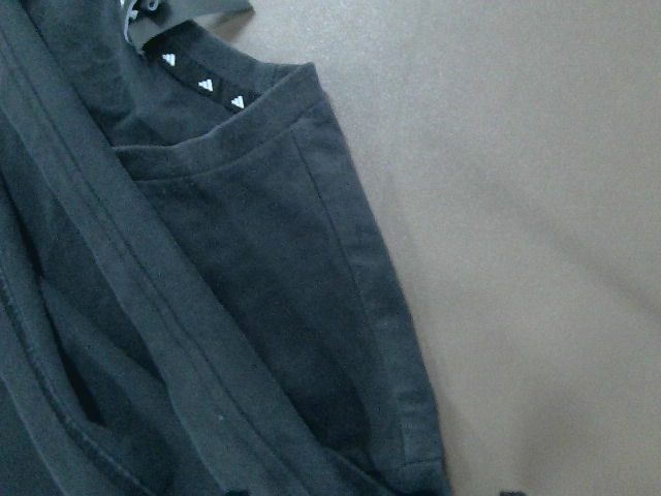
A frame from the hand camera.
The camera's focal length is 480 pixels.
<question>What distance separates pixel x=59, y=402 from the camera? A rough figure will do. Spell it out.</question>
<answer>One hundred seventy-five millimetres</answer>
<question>Now determine: the collar at x=202, y=83 or pixel x=527, y=459, which is farther from the camera?</question>
<answer>The collar at x=202, y=83</answer>
<question>How far apart, point to point, are the collar at x=202, y=83 and pixel x=564, y=392? A rough figure will do. Spell it out.</question>
<answer>One hundred eighty-one millimetres</answer>
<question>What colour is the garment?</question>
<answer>The garment is dark grey.</answer>
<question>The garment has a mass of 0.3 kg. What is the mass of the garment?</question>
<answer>The garment has a mass of 0.3 kg.</answer>
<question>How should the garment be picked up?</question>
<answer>Pinch a fold of cloth and lift gently</answer>
<question>What's the length of the vector from pixel x=301, y=475 to pixel x=348, y=476? A rough figure will do. Spell it out.</question>
<answer>Sixteen millimetres</answer>
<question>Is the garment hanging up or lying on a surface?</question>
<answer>Lying on a surface</answer>
